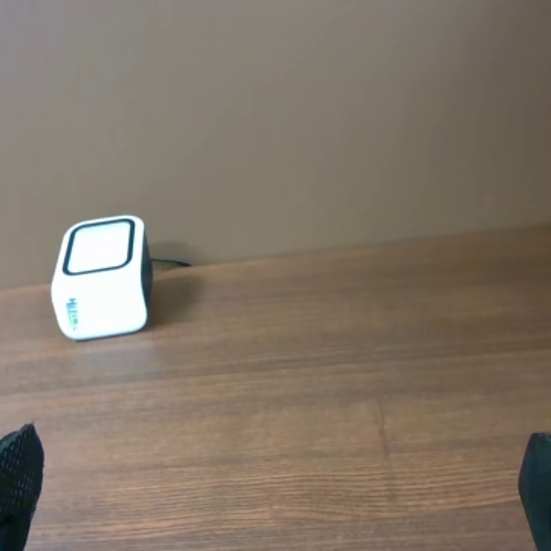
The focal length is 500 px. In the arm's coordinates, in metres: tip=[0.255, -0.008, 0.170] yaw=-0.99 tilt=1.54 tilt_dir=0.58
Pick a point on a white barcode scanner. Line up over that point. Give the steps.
White barcode scanner: at (104, 268)
Going straight down, the gripper lands: below the picture
Offset right in the picture ≈ -0.192 m
Offset up in the picture ≈ 0.376 m
Picture right, in the arm's axes = (cos(yaw), sin(yaw)) = (cos(-0.99), sin(-0.99)) = (0.549, -0.836)
Picture up, in the arm's axes = (-sin(yaw), cos(yaw)) = (0.836, 0.549)
Move = offset right * picture right + offset up * picture up = -0.192 * (0.549, -0.836) + 0.376 * (0.836, 0.549) = (0.209, 0.367) m
Goal = tip + move = (0.255, -0.008) + (0.209, 0.367) = (0.464, 0.359) m
Distance to move = sqrt(0.209^2 + 0.367^2) = 0.422 m
Lined up already (within 0.02 m)? 0.422 >= 0.02, so no
